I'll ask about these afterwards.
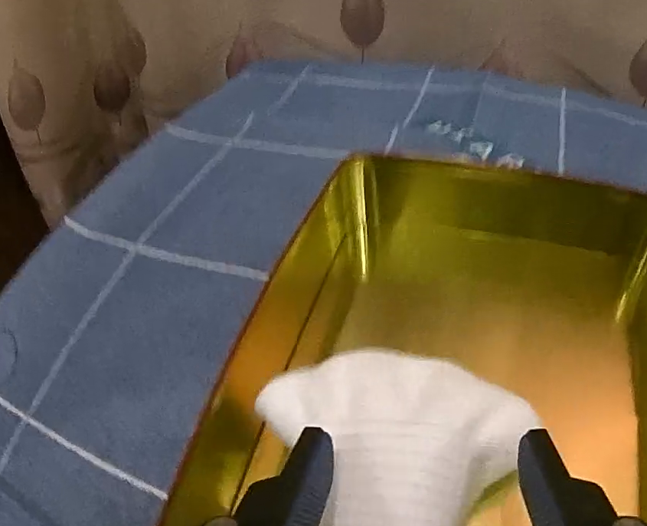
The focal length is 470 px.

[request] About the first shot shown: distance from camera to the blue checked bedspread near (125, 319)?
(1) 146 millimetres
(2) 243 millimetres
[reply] 2
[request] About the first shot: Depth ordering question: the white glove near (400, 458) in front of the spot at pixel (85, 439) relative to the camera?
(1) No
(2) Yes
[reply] 2
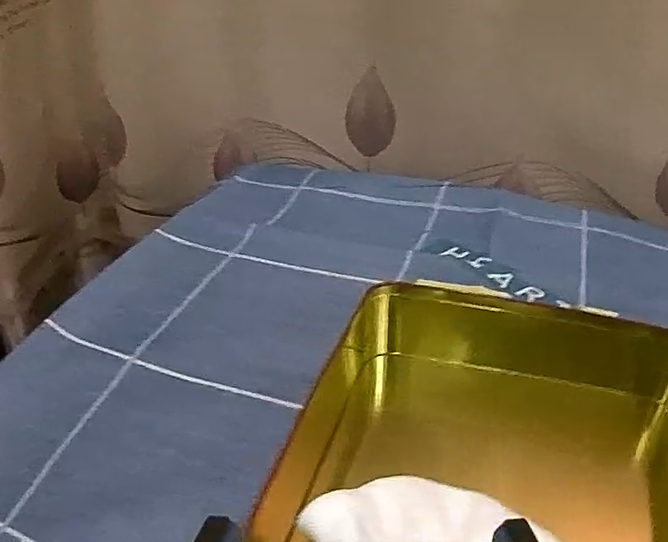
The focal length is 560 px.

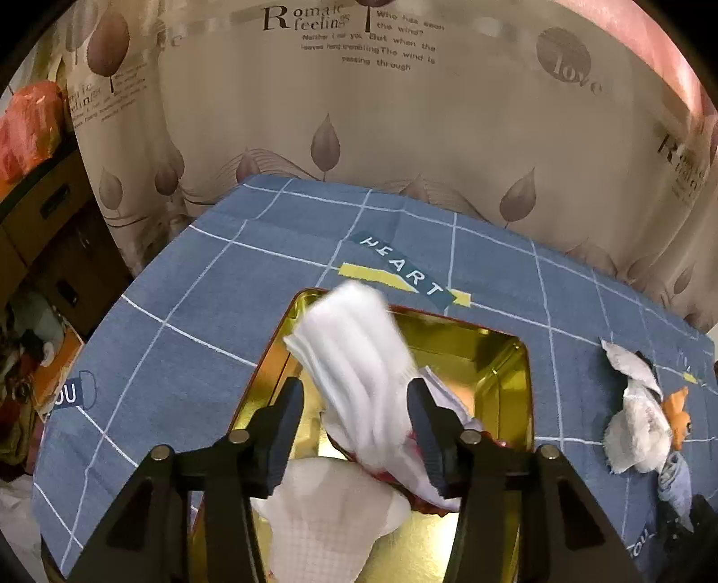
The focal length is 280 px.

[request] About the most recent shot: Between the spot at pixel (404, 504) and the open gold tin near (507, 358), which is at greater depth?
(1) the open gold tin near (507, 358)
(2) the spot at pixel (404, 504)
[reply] 1
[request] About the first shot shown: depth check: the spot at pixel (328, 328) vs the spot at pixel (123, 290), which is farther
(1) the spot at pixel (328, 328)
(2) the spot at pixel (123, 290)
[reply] 2
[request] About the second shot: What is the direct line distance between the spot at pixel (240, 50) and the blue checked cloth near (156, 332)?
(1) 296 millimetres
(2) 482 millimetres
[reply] 1
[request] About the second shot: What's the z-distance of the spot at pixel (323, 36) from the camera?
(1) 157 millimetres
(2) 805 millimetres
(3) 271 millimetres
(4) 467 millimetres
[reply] 4
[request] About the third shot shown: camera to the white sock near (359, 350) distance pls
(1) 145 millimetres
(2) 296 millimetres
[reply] 1
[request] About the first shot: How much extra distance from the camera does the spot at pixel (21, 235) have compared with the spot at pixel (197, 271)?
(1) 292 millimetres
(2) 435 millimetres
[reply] 2
